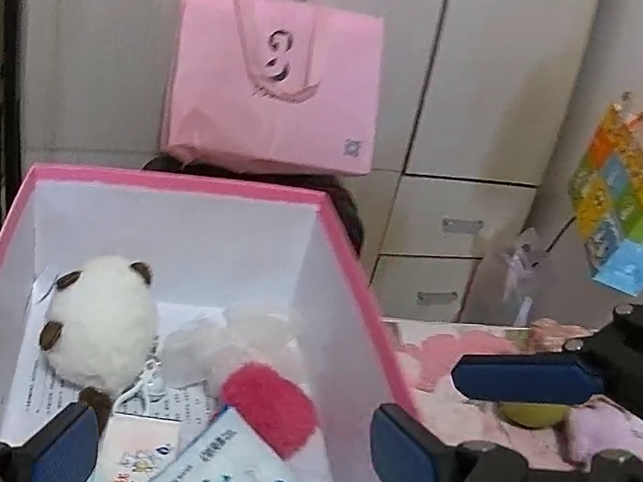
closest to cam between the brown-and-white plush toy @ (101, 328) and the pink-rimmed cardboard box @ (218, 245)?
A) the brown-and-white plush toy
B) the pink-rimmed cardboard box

A

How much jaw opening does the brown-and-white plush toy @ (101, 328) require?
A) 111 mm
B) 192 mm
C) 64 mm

C

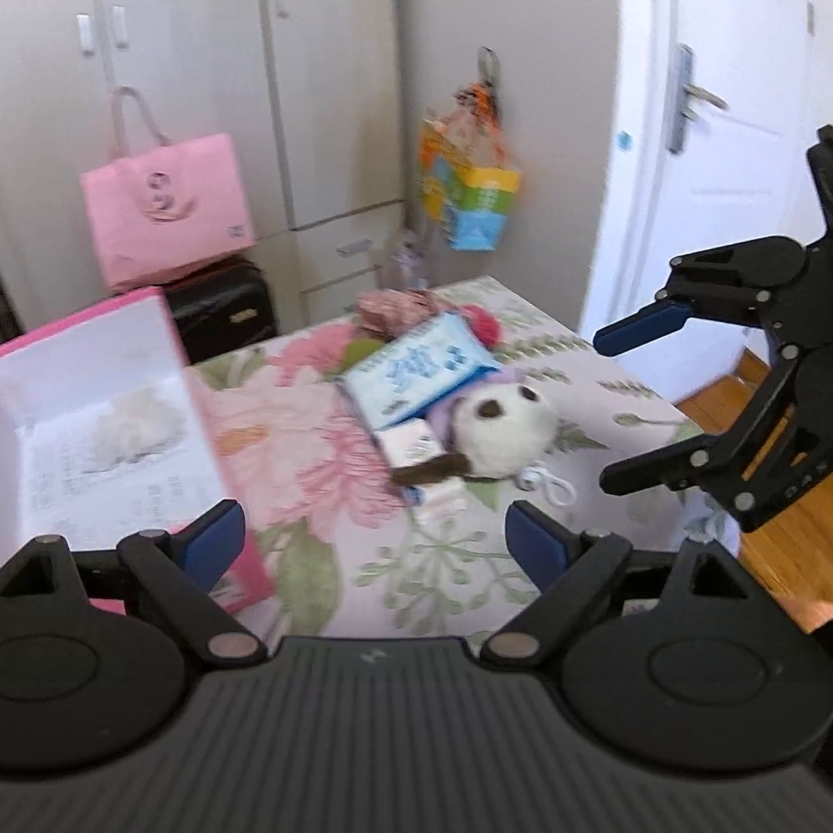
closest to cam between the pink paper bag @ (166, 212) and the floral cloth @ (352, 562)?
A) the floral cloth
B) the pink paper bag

A

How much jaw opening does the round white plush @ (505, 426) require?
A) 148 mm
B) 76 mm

B

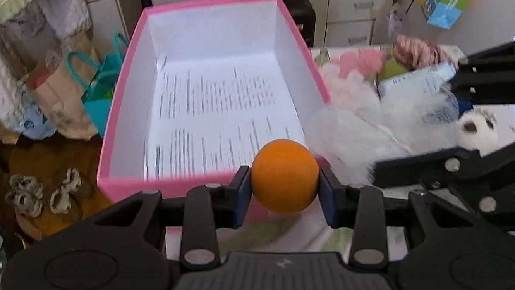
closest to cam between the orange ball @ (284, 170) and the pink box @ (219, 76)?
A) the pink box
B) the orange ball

B

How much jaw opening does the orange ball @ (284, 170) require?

32 mm.

